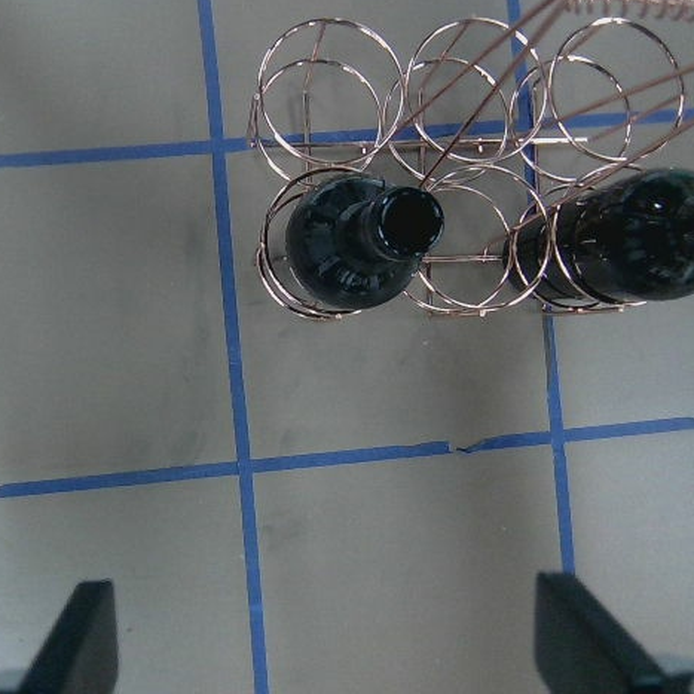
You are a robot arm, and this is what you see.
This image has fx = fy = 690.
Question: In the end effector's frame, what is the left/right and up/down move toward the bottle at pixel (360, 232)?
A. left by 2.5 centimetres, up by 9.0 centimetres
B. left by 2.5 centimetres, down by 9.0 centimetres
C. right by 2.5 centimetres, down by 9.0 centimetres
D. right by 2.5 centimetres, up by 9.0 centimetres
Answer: D.

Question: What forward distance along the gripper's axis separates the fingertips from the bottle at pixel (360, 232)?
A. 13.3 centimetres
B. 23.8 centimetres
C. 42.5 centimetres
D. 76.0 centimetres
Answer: A.

